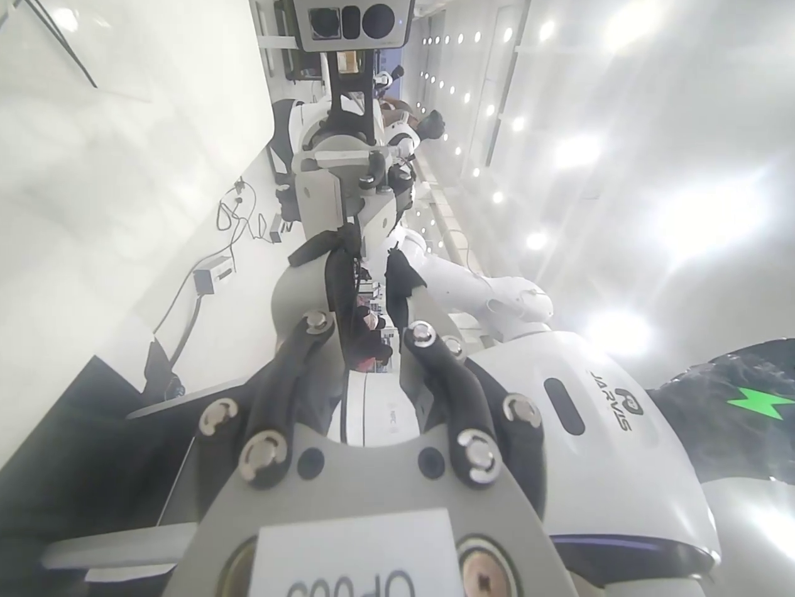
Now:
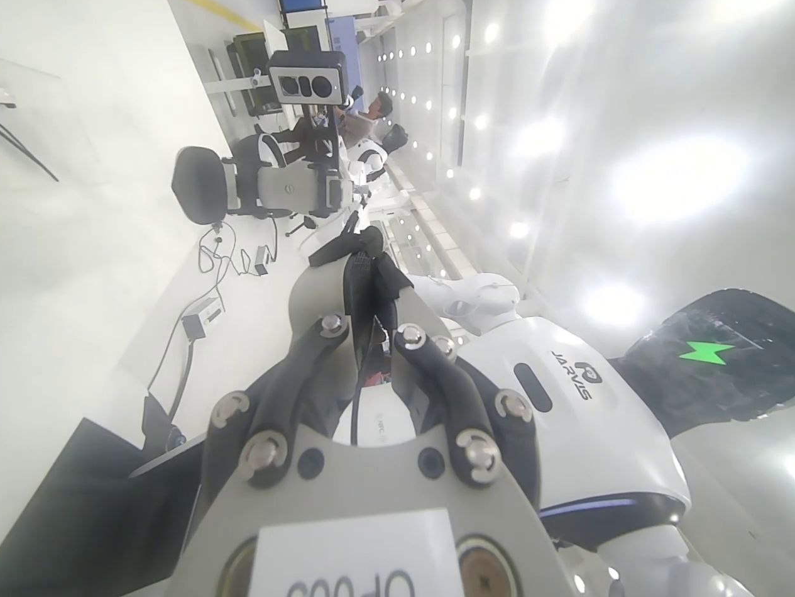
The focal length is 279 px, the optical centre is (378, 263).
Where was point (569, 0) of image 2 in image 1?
[638, 6]
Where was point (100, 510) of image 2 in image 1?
[96, 447]
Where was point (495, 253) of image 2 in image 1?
[507, 260]
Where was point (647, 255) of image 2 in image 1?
[665, 289]
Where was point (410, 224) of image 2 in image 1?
[426, 218]
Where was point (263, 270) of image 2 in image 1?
[277, 238]
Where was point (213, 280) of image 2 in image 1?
[228, 239]
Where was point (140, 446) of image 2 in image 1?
[141, 390]
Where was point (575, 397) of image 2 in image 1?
[613, 425]
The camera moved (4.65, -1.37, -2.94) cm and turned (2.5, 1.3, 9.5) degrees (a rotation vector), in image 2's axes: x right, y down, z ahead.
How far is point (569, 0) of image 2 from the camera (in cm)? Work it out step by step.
Match in image 1: (638, 6)
Lens distortion: small
Corrected for the turn = (638, 6) rotated by (-2.5, -1.3, -9.5) degrees = (574, -4)
Shift in x = 574 - 569 = 5 px, too small to triangulate
Depth: about 334.0 cm
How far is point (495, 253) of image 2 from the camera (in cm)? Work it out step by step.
Match in image 1: (507, 260)
Lens distortion: small
Corrected for the turn = (507, 260) rotated by (-2.5, -1.3, -9.5) degrees = (498, 252)
Shift in x = 498 - 495 = 3 px, too small to triangulate
Depth: about 511.0 cm
